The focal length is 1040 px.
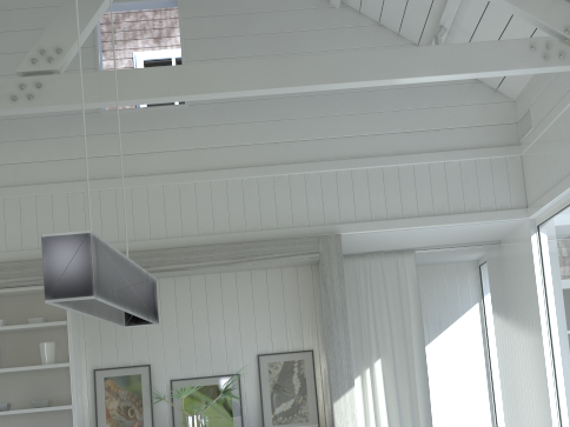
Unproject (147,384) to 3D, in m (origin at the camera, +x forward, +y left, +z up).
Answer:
(9.07, 1.19, -1.49)

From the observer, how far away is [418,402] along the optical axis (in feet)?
32.7

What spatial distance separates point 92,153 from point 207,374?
2.16 m

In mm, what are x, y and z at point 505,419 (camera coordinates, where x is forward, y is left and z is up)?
(10669, -2306, -2152)

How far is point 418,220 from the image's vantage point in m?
8.92

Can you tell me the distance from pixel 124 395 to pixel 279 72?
364 centimetres

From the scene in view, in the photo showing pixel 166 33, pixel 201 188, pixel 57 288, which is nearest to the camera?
pixel 57 288

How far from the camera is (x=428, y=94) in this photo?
9.11m

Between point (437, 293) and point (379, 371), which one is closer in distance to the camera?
point (379, 371)

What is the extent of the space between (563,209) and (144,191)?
3.53m

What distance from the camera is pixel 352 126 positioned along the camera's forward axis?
29.8 ft

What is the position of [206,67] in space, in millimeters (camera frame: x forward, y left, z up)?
(6803, 504, 943)

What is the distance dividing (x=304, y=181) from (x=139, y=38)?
4681 mm

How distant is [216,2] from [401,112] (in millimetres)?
1898

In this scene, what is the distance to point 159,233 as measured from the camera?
8958mm

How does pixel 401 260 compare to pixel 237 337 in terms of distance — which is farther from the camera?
pixel 401 260

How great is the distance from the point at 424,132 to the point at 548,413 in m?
2.66

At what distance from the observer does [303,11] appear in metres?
9.26

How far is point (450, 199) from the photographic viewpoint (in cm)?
896

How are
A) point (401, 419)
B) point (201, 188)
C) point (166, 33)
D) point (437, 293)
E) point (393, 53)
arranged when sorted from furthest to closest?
point (166, 33)
point (437, 293)
point (401, 419)
point (201, 188)
point (393, 53)

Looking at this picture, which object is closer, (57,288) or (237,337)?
(57,288)

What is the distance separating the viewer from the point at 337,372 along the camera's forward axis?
8653 millimetres

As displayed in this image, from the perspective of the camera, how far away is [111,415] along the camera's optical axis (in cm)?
901
